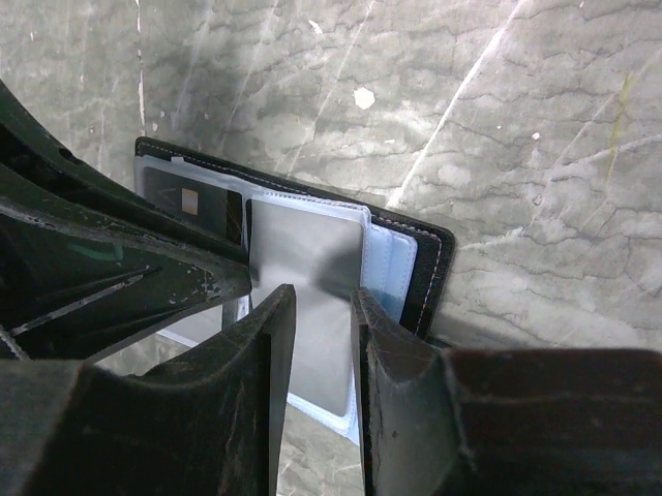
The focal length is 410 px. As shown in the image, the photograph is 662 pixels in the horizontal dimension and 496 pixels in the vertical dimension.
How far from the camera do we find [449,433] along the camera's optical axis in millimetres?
36

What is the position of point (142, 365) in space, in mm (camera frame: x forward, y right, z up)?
(265, -129, -79)

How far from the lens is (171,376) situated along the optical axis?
2.74 inches

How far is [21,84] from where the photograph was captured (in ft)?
0.796

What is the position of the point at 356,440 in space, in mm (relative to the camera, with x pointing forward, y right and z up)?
(179, 8, -87)

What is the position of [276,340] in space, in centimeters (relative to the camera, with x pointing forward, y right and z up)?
(11.1, -1.7, -2.6)

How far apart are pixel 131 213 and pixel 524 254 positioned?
0.141 metres

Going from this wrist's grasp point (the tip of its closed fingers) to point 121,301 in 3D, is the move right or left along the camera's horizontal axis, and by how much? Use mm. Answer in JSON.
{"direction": "left", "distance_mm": 75}

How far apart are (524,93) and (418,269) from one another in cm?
6.2

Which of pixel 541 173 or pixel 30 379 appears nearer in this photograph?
pixel 30 379

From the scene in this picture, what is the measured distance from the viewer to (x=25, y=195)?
11.9 centimetres

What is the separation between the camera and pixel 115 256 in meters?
0.140

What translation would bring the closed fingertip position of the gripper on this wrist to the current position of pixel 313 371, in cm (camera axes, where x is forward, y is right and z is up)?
(2.3, -0.7, -3.7)

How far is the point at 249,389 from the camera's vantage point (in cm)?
7.7

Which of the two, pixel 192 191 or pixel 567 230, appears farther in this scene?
pixel 192 191

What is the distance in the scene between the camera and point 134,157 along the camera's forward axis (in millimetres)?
194

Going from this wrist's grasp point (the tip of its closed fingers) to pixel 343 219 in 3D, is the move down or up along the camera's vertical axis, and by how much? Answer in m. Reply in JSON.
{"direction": "up", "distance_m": 0.026}

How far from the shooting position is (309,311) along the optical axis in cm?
16.5

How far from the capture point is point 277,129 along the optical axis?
0.516ft

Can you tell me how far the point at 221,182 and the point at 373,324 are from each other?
0.101 meters

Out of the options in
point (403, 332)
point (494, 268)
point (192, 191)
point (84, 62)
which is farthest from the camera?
point (84, 62)

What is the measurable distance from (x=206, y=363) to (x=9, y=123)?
126mm

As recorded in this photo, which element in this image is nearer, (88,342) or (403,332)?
(403,332)

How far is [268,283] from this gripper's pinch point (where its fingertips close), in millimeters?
35

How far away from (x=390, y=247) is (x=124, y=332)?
0.334 ft

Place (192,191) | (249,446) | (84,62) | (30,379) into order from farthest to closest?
(84,62) > (192,191) > (249,446) > (30,379)

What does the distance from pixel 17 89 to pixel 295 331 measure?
0.772ft
